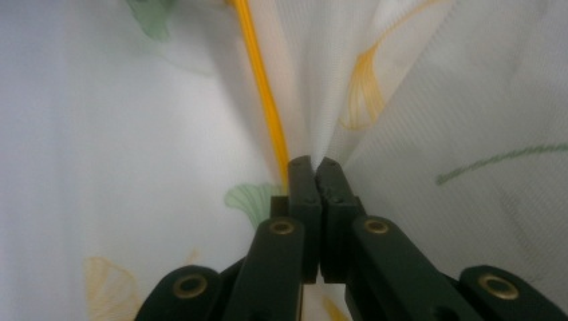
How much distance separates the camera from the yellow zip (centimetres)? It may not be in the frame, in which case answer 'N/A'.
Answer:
14.1 centimetres.
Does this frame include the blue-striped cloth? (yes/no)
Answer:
No.
